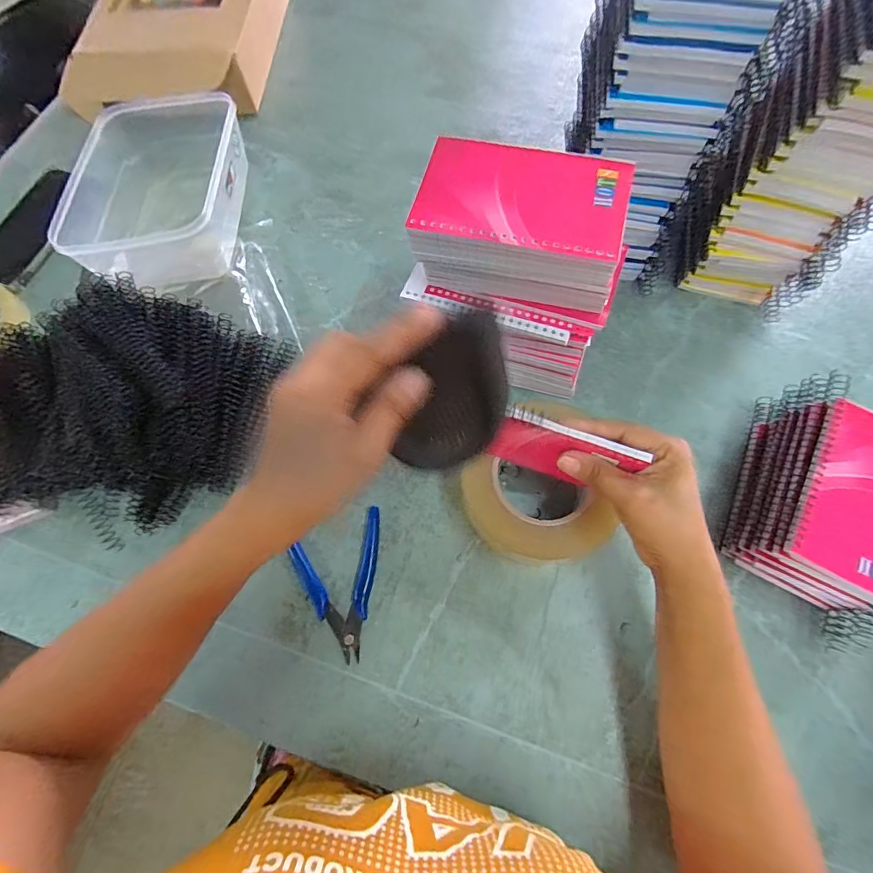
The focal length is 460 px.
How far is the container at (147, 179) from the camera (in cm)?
51.4
